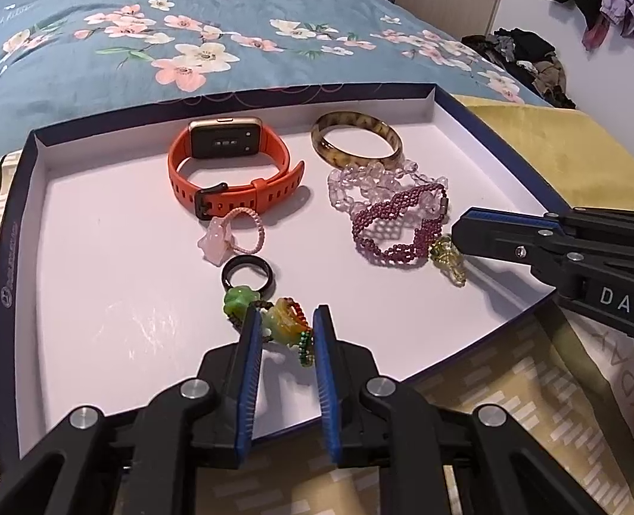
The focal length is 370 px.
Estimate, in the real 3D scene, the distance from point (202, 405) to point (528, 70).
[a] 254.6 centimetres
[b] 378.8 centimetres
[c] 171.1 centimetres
[c]

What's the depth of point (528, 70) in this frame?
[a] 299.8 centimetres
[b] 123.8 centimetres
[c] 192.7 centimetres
[b]

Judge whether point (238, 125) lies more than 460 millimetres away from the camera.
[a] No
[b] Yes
[a]

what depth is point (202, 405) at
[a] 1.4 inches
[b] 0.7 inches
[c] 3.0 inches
[c]

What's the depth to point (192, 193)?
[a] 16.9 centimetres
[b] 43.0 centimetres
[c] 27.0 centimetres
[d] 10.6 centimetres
[a]

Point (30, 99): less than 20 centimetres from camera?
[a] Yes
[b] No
[b]

